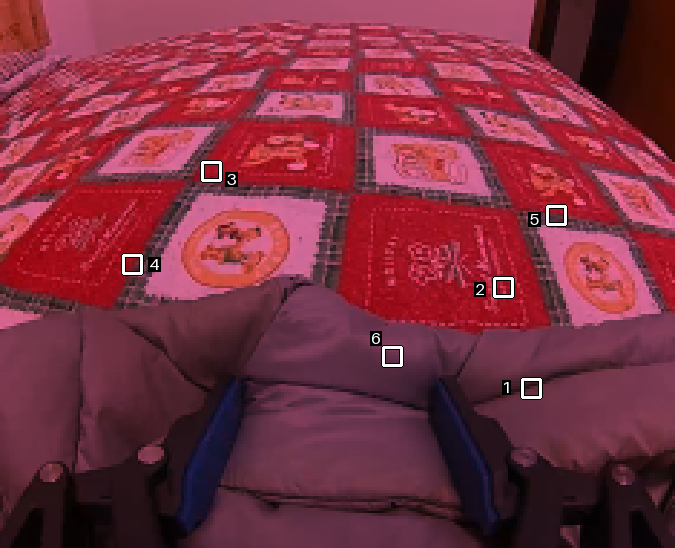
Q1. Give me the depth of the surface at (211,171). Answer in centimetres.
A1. 20.3 cm

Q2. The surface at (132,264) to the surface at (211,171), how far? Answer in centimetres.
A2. 8.1 cm

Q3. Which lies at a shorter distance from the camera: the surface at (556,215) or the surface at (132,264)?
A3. the surface at (132,264)

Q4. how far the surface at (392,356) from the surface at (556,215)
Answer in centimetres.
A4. 15.7 cm

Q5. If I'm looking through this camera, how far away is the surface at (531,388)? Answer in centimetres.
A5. 10.3 cm

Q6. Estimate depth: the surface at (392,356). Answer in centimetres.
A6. 10.1 cm

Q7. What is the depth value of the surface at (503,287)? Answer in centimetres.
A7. 14.9 cm

